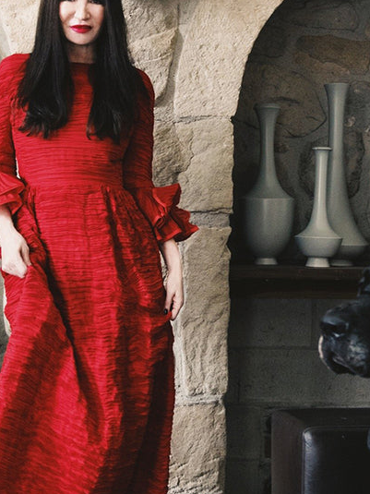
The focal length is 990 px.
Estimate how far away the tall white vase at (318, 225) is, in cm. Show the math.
Edge pixels: (319, 146), (318, 267)
Physical size: about 35.5 cm
Size in pixels = sqrt((319 - 318)^2 + (267 - 146)^2) = 121 px
Distance = focal length * physical size / size in pixels = 990 * 35.5 / 121 = 290.5 cm
